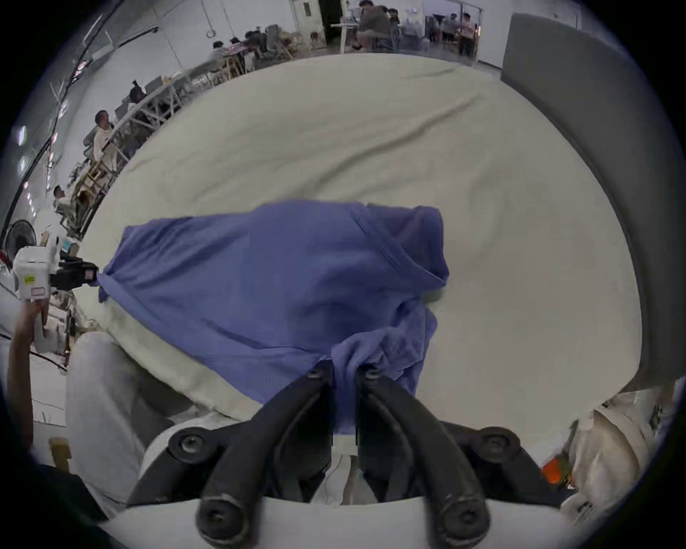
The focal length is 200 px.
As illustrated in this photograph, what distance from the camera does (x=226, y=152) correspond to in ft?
0.981

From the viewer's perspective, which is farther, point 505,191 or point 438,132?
point 438,132

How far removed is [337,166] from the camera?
23.8cm

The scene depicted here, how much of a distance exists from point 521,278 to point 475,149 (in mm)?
218

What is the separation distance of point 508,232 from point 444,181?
101mm

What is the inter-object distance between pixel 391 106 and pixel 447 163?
0.198 metres

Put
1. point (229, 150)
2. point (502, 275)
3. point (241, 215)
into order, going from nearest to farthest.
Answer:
point (502, 275) → point (241, 215) → point (229, 150)

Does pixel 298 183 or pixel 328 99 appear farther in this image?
pixel 328 99

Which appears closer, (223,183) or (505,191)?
(505,191)

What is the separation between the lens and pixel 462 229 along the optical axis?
0.191 meters

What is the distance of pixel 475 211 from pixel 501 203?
5.2 centimetres

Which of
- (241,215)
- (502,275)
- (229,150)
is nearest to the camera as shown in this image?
(502,275)

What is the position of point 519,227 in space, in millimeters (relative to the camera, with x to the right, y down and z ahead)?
(221, -60, 186)

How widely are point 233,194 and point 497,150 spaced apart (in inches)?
16.91

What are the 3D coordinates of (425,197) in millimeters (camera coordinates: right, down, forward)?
(94, -88, 209)

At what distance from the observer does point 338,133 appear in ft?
0.888

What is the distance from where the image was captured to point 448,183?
0.214 metres

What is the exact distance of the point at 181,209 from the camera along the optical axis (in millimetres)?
256

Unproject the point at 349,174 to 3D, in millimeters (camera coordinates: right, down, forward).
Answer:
(8, -123, 231)

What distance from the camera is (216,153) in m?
0.305

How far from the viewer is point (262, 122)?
32.7 centimetres

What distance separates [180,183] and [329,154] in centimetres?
30.5

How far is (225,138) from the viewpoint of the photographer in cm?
32.8
